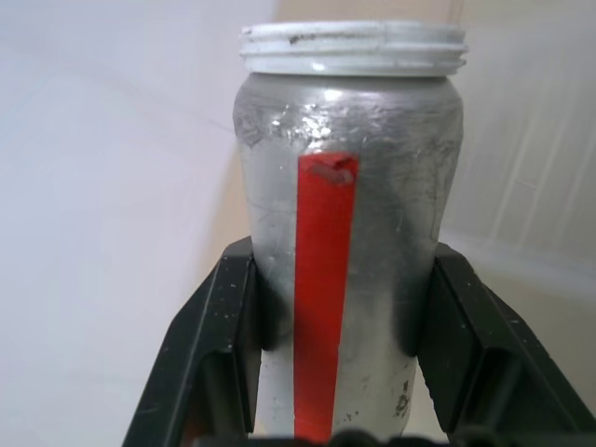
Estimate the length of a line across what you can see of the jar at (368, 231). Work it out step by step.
True size: about 3.6 cm
Edge pixels: (251, 227), (436, 234)
Size in the image = sqrt((436 - 251)^2 + (234 - 227)^2) = 185 px
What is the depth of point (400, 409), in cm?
9.1
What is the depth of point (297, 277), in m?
0.07
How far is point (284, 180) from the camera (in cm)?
6.3
